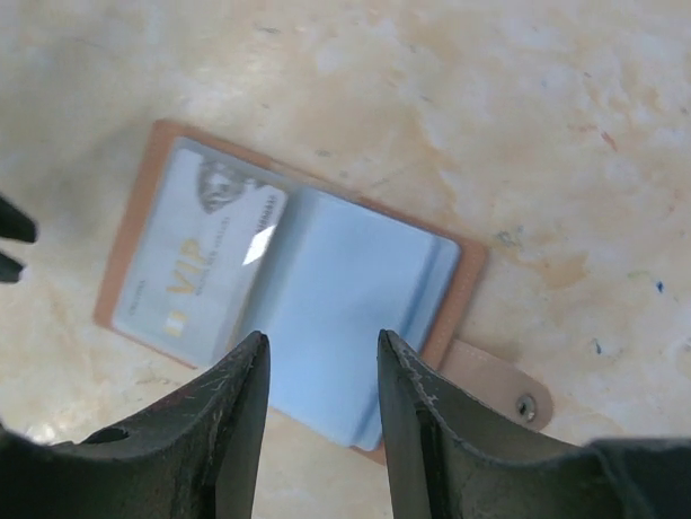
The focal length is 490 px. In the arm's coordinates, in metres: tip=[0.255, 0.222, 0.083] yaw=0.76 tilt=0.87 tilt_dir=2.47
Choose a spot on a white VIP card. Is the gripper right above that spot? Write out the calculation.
White VIP card: at (218, 203)
Going straight down, the gripper lands at: (348, 321)
Offset right in the image ≈ -0.058 m
Offset up in the image ≈ 0.051 m
Image right, in the arm's axes = (cos(yaw), sin(yaw)) = (cos(0.76), sin(0.76)) = (0.725, 0.689)
Image up, in the arm's axes = (-sin(yaw), cos(yaw)) = (-0.689, 0.725)
Move = offset right × image right + offset up × image up = -0.058 × (0.725, 0.689) + 0.051 × (-0.689, 0.725) = (-0.077, -0.003) m
Target = tip + move = (0.255, 0.222) + (-0.077, -0.003) = (0.178, 0.219) m
Length of the move = √((-0.077)² + (-0.003)²) = 0.077 m
Lined up (within 0.02 m)? 0.077 ≥ 0.02, so no
